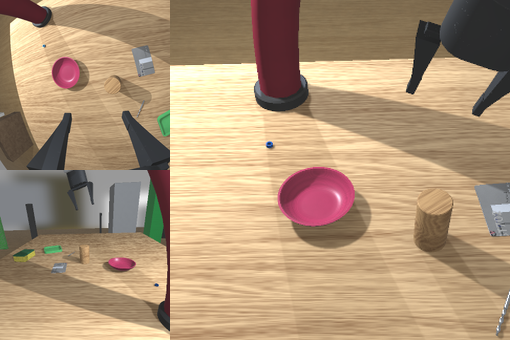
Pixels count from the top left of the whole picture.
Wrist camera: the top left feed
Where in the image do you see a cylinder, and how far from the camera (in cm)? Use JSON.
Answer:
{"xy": [112, 84], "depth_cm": 25.3}

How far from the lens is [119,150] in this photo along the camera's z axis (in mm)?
358

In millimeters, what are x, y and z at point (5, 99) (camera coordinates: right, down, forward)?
(-1379, 244, 1536)

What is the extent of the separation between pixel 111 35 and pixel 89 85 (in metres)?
0.170

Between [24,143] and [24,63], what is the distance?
1503mm

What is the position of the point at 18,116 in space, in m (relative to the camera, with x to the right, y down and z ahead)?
(-0.990, 0.464, 1.391)

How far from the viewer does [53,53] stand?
1.215 ft

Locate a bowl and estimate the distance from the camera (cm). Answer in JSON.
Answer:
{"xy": [65, 72], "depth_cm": 36.3}

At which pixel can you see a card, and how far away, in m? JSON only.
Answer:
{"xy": [143, 60], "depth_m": 0.284}

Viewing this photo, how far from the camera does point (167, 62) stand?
10.25 inches

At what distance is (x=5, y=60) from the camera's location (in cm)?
137.4

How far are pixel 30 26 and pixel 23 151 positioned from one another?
1683 millimetres

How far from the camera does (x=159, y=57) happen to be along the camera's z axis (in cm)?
26.6

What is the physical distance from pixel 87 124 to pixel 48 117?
17.1 cm

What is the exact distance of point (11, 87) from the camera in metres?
1.412

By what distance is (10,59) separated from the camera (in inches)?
52.55

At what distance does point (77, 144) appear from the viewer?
410 millimetres
